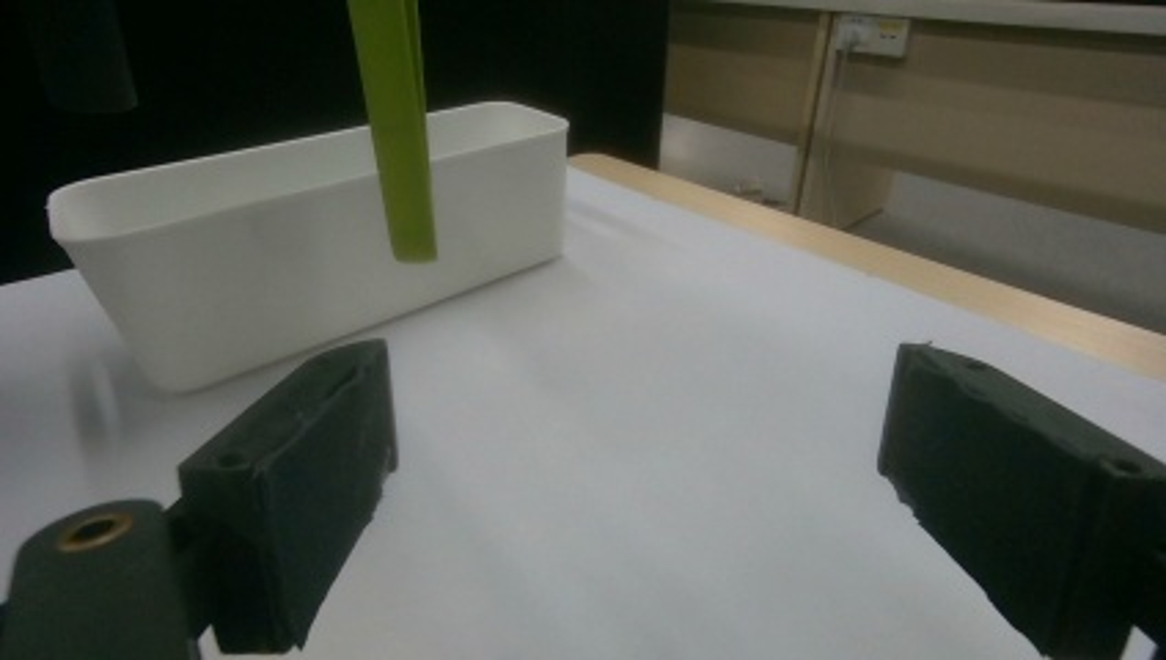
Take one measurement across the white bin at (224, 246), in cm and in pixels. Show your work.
Real size ≈ 25.5 cm
Opposite edges: (94, 293), (561, 202)
Size in the image = √((561 − 94)² + (293 − 202)²) = 476 px
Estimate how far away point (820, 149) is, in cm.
166.7
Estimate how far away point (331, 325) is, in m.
0.339
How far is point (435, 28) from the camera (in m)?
0.829
